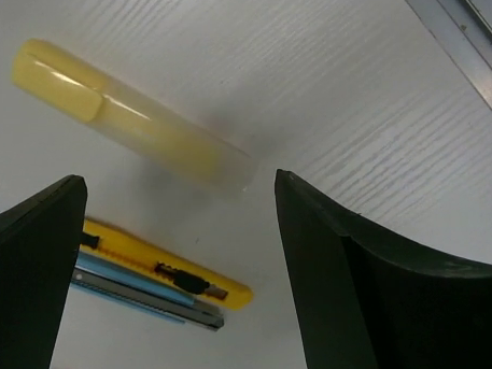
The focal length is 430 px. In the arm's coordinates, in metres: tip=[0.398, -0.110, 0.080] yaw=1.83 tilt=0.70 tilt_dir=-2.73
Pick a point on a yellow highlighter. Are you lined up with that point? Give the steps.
Yellow highlighter: at (47, 72)
Spot straight below the gripper: (196, 150)
Gap right in the picture ~ -0.065 m
Gap up in the picture ~ 0.036 m
Picture right, in the arm's axes = (cos(yaw), sin(yaw)) = (cos(1.83), sin(1.83)) = (-0.256, 0.967)
Picture up, in the arm's axes = (-sin(yaw), cos(yaw)) = (-0.967, -0.256)
Move = gap right * picture right + gap up * picture up = -0.065 * (-0.256, 0.967) + 0.036 * (-0.967, -0.256) = (-0.018, -0.072) m
Target = tip + move = (0.398, -0.110) + (-0.018, -0.072) = (0.380, -0.182) m
Distance to move = sqrt((-0.018)**2 + (-0.072)**2) = 0.074 m
Lined up (within 0.02 m)? 0.074 >= 0.02, so no
